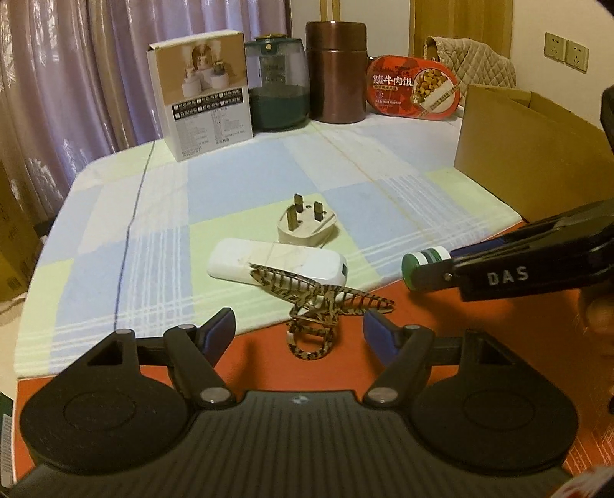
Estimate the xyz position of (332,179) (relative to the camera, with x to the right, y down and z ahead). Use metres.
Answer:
(0.040, -0.079, 0.345)

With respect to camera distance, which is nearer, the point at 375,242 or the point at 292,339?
the point at 292,339

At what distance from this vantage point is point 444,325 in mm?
193

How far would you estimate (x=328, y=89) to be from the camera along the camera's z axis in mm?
458

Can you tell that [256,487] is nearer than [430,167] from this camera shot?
Yes

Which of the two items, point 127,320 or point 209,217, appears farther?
point 209,217

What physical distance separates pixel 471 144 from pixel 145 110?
1.286 metres

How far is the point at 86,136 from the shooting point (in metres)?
1.021

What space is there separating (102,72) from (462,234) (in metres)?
1.365

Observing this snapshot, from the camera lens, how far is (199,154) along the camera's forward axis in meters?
0.416

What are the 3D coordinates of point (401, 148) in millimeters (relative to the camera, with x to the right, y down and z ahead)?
(159, -151, 415)

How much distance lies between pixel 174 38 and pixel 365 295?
1.327 meters

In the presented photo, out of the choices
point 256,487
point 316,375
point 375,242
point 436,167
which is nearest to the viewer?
point 256,487

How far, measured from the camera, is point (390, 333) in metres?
0.105

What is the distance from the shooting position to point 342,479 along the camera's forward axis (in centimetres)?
3.7

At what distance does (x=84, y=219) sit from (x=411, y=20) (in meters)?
0.783

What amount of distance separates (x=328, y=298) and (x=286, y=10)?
4.500 feet

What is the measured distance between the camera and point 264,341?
19.3cm

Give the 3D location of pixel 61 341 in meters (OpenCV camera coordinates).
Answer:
(-0.213, 0.088, 0.179)

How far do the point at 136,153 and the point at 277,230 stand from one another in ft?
1.245

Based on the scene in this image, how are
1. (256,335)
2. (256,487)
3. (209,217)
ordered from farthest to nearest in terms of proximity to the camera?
(209,217), (256,335), (256,487)

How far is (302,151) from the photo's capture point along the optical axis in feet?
1.337

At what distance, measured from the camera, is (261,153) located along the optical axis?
40.9 cm
